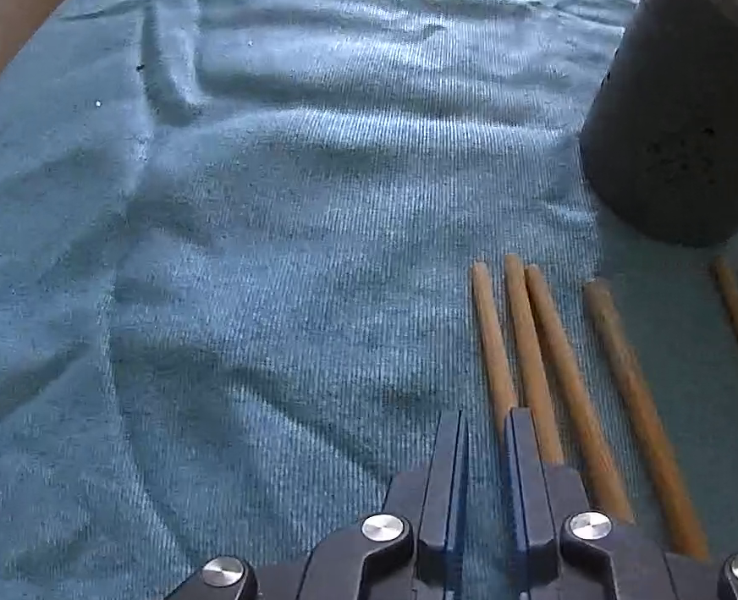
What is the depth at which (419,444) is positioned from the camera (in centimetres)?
13.2

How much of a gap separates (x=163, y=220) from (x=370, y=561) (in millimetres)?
135

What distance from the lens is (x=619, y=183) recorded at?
15.8cm

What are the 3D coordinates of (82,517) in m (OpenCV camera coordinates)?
(-0.084, 0.059, 0.121)

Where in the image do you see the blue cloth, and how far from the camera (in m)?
(288, 201), 0.171 m

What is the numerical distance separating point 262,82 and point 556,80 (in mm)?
127

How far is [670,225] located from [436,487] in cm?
12.4

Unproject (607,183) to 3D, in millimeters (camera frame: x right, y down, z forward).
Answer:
(81, -41, 163)

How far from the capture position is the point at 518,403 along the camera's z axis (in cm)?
13.4

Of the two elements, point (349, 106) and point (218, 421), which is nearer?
point (218, 421)

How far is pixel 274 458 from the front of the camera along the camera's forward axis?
13.0 cm

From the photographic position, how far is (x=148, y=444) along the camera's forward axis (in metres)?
0.132

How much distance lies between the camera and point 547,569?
0.235 feet

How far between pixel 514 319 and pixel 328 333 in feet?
0.177

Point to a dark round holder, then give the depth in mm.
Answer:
(728, 83), 104 mm

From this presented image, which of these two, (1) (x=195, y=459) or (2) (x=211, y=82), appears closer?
(1) (x=195, y=459)

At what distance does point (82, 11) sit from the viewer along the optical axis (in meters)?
0.247

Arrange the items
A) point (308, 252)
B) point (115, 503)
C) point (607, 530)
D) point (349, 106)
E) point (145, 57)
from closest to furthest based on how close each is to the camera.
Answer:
point (607, 530)
point (115, 503)
point (308, 252)
point (349, 106)
point (145, 57)

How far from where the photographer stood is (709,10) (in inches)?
3.71
